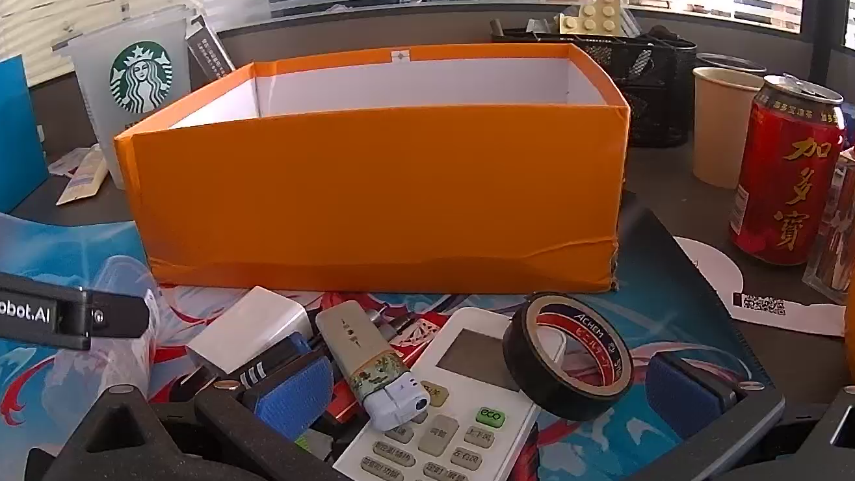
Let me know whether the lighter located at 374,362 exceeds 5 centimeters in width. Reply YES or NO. NO.
